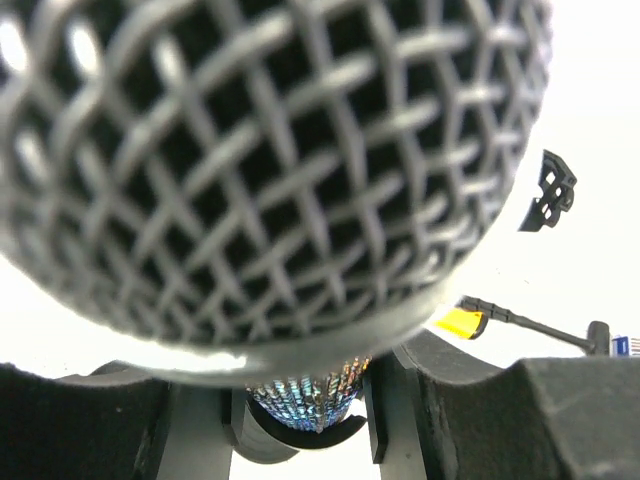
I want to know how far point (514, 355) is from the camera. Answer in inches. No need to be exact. ~20 inches.
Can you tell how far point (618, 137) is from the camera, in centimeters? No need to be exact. ~54 centimeters.
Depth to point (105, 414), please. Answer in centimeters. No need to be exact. ~3 centimeters.
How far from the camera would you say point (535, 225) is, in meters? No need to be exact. ~0.38 meters.
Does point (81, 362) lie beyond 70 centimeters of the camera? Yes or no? No.
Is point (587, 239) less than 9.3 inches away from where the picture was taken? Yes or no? No.
